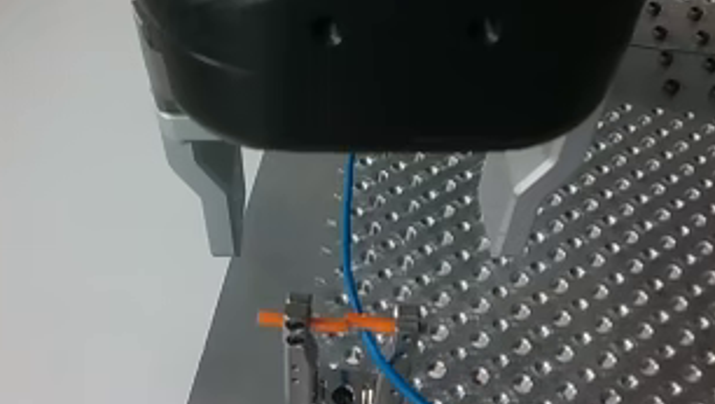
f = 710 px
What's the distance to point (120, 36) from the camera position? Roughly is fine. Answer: It's about 52 centimetres away.
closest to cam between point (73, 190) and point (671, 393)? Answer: Point (671, 393) is closer to the camera.
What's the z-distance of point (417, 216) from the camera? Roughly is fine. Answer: Roughly 40 centimetres.
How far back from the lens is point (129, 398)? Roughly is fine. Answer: Roughly 32 centimetres.
